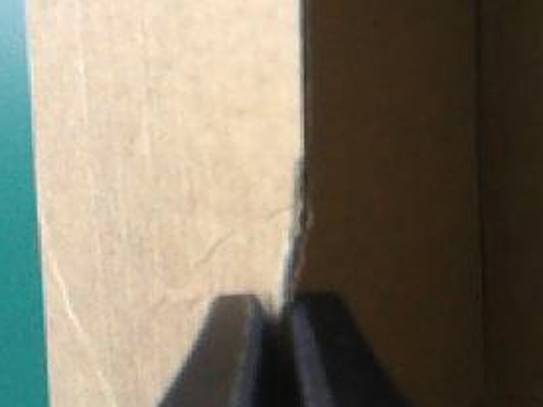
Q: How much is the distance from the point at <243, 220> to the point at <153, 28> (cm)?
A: Somewhere around 2.8 centimetres.
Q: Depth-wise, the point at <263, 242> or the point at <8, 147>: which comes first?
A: The nearer one is the point at <263, 242>.
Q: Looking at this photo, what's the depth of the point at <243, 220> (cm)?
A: I'd say 12.2 centimetres.
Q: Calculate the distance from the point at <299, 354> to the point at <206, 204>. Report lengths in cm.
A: Estimated: 3.0 centimetres.
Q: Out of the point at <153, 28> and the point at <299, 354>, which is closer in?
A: That would be the point at <299, 354>.
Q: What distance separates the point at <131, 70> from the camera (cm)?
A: 13.0 centimetres, roughly.
